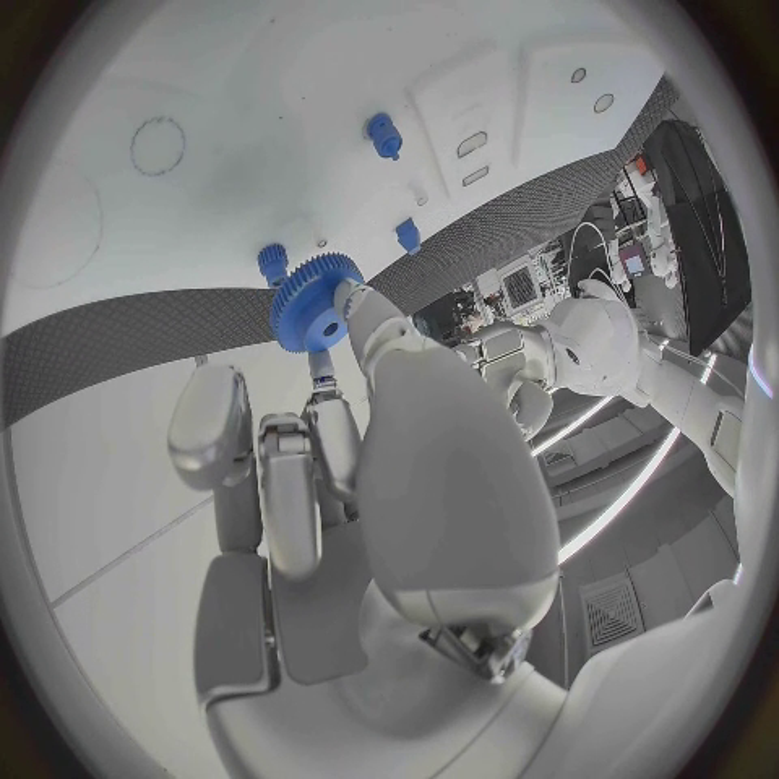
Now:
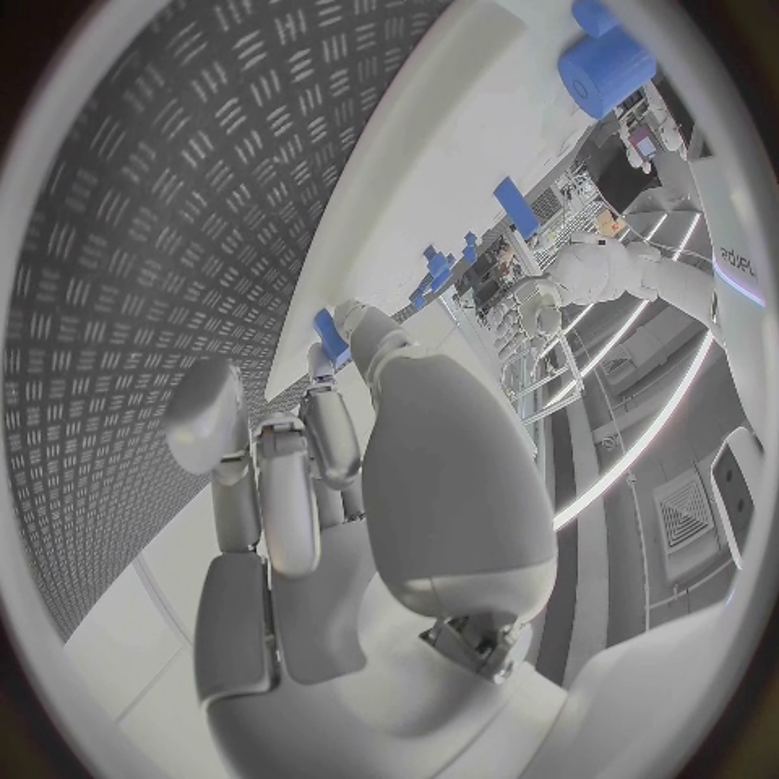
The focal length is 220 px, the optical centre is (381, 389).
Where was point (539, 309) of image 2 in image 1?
[518, 381]
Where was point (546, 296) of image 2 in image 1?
[531, 362]
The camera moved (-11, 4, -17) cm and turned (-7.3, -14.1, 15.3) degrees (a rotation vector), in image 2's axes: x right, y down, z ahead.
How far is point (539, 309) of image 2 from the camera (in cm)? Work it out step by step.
Match in image 1: (518, 381)
Lens distortion: too large to triangulate
Depth by eye ≈ 37.1 cm
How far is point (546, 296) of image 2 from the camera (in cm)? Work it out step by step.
Match in image 1: (531, 362)
Lens distortion: too large to triangulate
Depth by eye ≈ 35.8 cm
